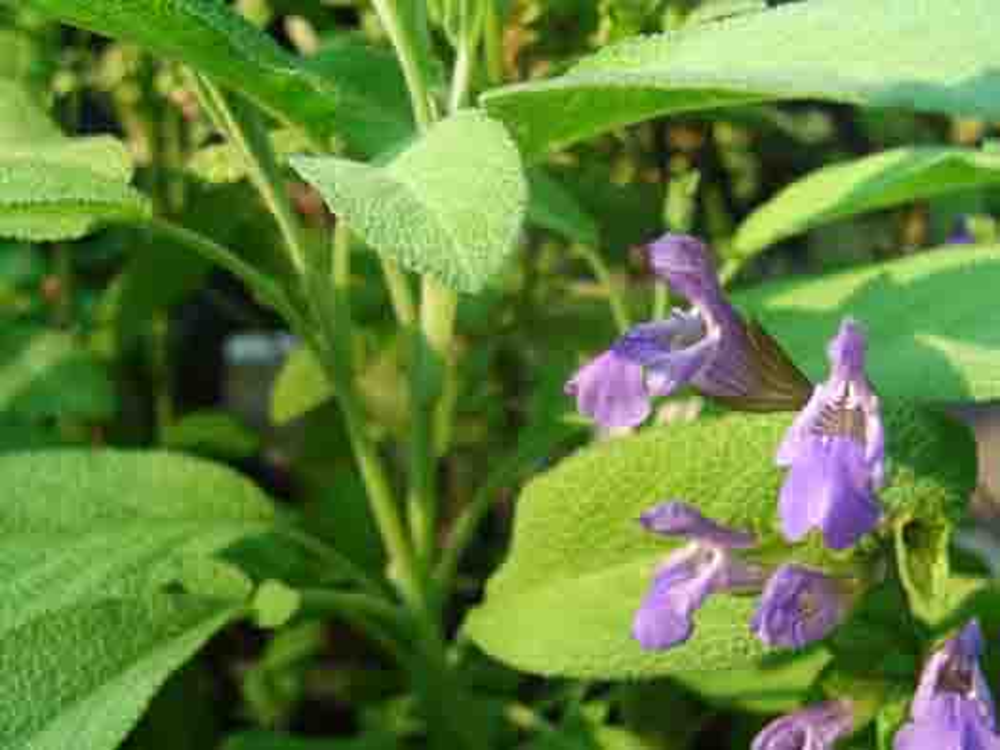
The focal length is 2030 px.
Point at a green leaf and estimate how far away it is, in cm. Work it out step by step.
Location: (620, 558)
Opposite edges: (467, 623), (962, 429)
Size in pixels = √((962 - 467)² + (623 - 429)²) = 532 px
Physical size ≈ 6.9 cm
Distance from the camera = focal length × physical size / size in pixels = 2030 × 6.9 / 532 = 26.3 cm
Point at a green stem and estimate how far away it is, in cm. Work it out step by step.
Location: (355, 414)
Opposite edges: (336, 227), (408, 600)
Size in pixels = √((408 - 336)² + (600 - 227)²) = 380 px
Physical size ≈ 5.4 cm
Distance from the camera = focal length × physical size / size in pixels = 2030 × 5.4 / 380 = 28.8 cm
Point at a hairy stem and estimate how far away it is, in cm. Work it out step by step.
Location: (256, 164)
Opposite edges: (200, 75), (307, 265)
Size in pixels = √((307 - 200)² + (265 - 75)²) = 218 px
Physical size ≈ 3.0 cm
Distance from the camera = focal length × physical size / size in pixels = 2030 × 3.0 / 218 = 27.9 cm
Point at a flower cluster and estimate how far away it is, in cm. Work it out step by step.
Location: (686, 351)
Opposite edges: (570, 379), (768, 337)
Size in pixels = √((768 - 570)² + (379 - 337)²) = 202 px
Physical size ≈ 2.4 cm
Distance from the camera = focal length × physical size / size in pixels = 2030 × 2.4 / 202 = 24.1 cm
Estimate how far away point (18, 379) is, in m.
0.349
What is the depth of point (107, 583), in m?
0.271
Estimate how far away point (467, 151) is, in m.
0.226
